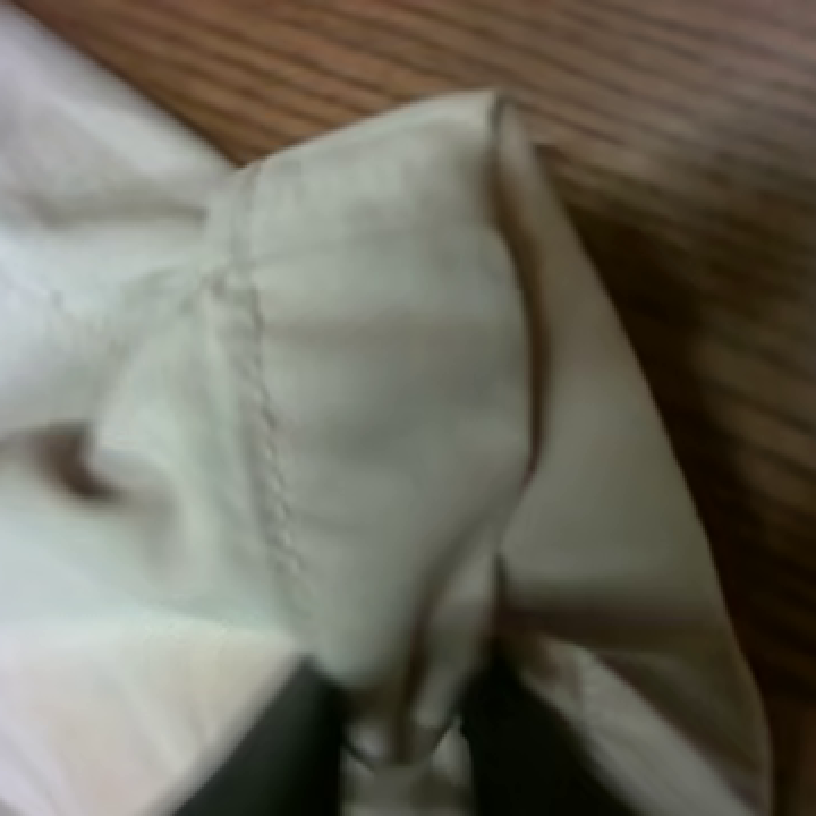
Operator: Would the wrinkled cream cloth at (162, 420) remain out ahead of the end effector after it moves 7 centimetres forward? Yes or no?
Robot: No.
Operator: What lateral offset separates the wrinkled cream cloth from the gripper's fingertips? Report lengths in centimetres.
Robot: 4.0 left
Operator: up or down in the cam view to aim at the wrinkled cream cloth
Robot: up
